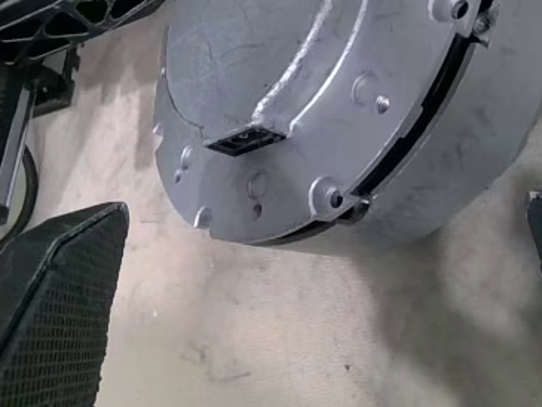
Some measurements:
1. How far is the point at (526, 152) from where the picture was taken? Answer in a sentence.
The camera sees the point at (526, 152) at a depth of 108 mm.
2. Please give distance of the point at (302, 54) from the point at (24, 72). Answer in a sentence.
The direct distance between the point at (302, 54) and the point at (24, 72) works out to 105 mm.
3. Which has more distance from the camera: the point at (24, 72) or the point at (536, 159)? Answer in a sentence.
Seen from the camera, of the point at (536, 159) and the point at (24, 72) the further one is the point at (24, 72).
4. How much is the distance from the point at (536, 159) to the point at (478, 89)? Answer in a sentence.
The direct distance between the point at (536, 159) and the point at (478, 89) works out to 28 mm.
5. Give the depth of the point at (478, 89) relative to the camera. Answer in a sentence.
From the lens, the point at (478, 89) is about 87 mm away.
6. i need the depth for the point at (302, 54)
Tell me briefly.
The point at (302, 54) sits 92 mm from the camera.
